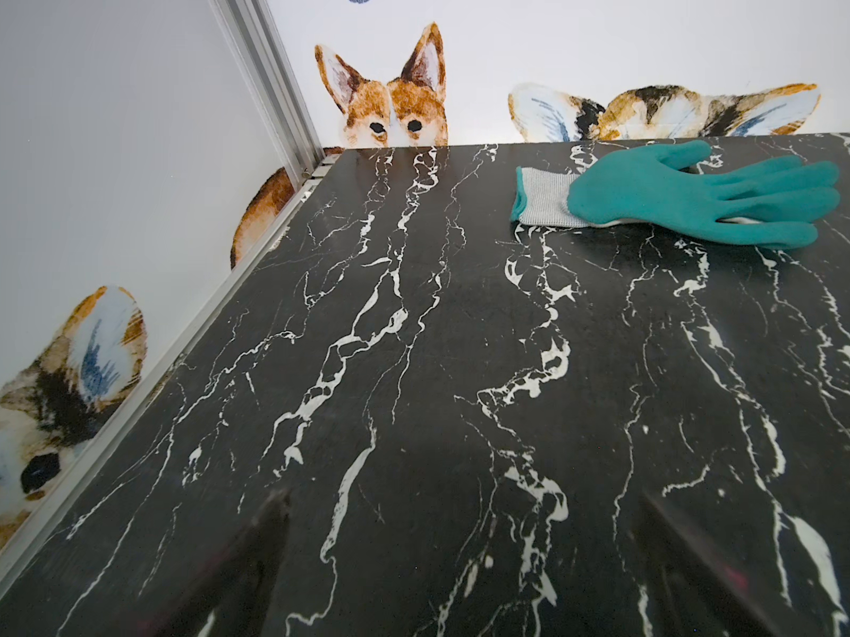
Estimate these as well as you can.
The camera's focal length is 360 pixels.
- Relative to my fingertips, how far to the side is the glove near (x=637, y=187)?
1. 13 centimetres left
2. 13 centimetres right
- 2.
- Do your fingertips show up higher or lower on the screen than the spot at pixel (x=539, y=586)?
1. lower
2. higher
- 2.
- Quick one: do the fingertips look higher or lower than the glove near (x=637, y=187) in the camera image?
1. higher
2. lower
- 2.
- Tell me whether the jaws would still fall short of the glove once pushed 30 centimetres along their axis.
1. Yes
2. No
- 2.
